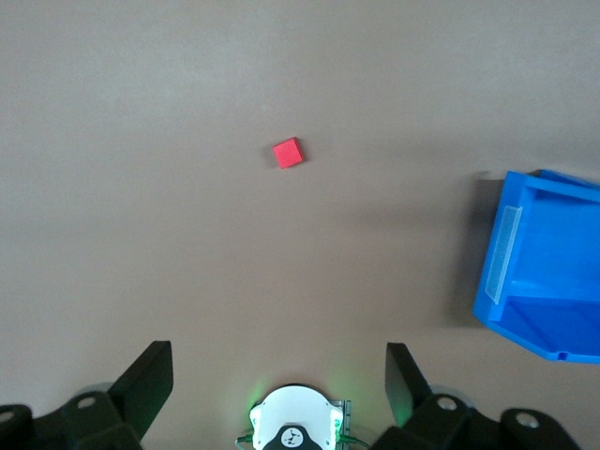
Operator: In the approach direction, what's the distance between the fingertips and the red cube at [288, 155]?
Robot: In the pointing direction, the distance still to close between the jaws and the red cube at [288, 155] is 385 millimeters.
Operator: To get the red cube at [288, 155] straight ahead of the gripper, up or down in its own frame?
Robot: For pointing at the red cube at [288, 155], the required vertical shift in the gripper's frame is up.
